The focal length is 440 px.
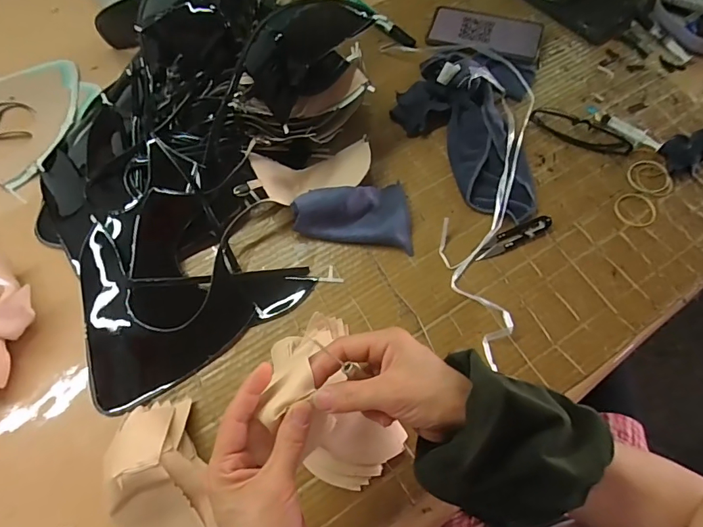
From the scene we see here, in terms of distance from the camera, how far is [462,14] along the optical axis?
2.195ft

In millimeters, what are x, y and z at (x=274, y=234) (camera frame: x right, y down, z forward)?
(-95, -36, 542)

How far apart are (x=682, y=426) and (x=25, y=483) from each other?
1462 mm

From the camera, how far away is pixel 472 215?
544 millimetres

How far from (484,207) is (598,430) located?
29.5cm

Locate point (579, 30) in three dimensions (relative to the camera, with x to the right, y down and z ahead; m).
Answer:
(0.349, -0.356, 0.664)

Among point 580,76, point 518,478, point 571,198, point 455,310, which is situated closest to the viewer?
point 518,478

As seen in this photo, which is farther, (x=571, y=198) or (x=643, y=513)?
(x=571, y=198)

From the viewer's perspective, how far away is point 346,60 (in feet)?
1.51

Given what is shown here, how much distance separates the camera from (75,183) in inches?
20.79

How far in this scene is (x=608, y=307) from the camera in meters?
0.50

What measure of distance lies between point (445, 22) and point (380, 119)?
0.689 ft

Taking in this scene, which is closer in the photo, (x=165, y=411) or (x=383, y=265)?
(x=165, y=411)

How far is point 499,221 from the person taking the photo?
20.65 inches

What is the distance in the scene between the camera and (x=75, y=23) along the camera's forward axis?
691mm

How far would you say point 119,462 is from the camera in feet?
1.27

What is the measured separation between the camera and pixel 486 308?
1.636ft

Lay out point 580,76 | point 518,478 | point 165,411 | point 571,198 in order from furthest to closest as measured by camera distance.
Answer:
point 580,76 → point 571,198 → point 165,411 → point 518,478

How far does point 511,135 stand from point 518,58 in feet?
0.44

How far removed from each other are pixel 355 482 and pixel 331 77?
41.9 cm

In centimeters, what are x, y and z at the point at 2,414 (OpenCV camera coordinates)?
(-36.9, 15.9, 45.9)

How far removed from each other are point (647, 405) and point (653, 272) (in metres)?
0.91

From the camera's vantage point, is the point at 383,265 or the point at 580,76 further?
the point at 580,76
